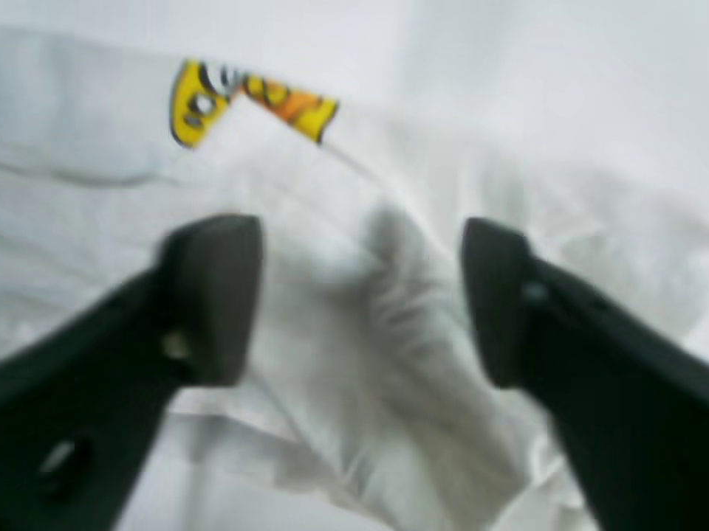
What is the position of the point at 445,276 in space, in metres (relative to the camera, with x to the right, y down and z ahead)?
(0.040, 0.005, 0.177)

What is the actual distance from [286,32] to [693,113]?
7.63 inches

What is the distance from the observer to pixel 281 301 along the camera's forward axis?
18.6cm

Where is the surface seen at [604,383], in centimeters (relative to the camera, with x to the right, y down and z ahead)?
(4.1, 1.9, 6.5)

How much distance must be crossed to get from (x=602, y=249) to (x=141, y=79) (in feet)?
0.749

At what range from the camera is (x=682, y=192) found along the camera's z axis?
0.188 m

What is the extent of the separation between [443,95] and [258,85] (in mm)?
86

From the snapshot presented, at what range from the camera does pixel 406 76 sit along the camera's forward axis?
7.40 inches

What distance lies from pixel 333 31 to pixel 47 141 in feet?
0.472

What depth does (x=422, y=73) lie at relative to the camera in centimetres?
18.8

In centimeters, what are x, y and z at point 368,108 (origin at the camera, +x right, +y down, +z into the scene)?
(0.7, -7.3, 18.8)

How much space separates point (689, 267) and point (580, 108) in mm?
89

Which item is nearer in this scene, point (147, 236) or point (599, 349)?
point (599, 349)

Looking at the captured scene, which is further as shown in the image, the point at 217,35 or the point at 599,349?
the point at 217,35

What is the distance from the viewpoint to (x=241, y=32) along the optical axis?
189 mm

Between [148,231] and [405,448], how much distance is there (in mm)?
151

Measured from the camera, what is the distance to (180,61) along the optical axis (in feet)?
0.622

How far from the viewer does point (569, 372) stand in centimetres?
7.3

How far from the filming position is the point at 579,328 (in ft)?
0.229

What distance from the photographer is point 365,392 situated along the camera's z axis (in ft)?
0.587
